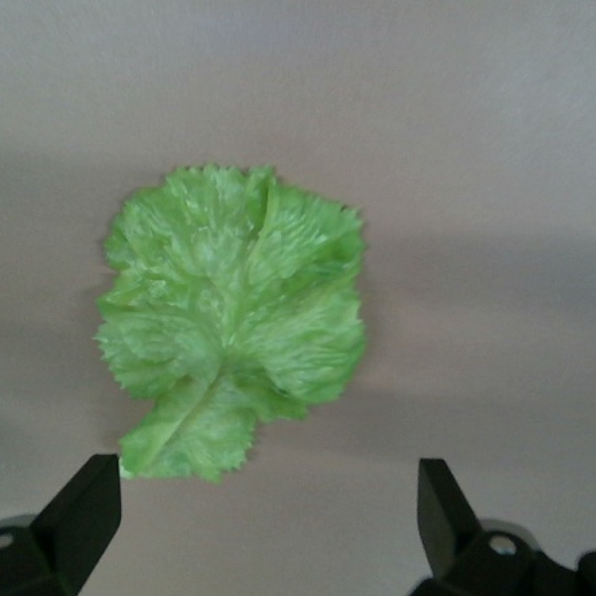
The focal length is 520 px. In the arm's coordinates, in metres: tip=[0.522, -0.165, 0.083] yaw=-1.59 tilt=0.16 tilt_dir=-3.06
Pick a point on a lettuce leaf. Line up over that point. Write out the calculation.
Lettuce leaf: pixel (233, 326)
Where the gripper would land: (278, 372)
Offset right in the picture ≈ -0.019 m
Offset up in the picture ≈ 0.021 m
Picture right, in the arm's axes = (cos(yaw), sin(yaw)) = (cos(-1.59), sin(-1.59)) = (-0.019, -1.000)
Picture up, in the arm's axes = (-sin(yaw), cos(yaw)) = (1.000, -0.019)
Move = offset right * picture right + offset up * picture up = -0.019 * (-0.019, -1.000) + 0.021 * (1.000, -0.019) = (0.021, 0.019) m
Target = tip + move = (0.522, -0.165) + (0.021, 0.019) = (0.543, -0.146) m
Distance to move = sqrt(0.021^2 + 0.019^2) = 0.028 m
Lined up before moving (within 0.02 m)? 0.028 >= 0.02, so no
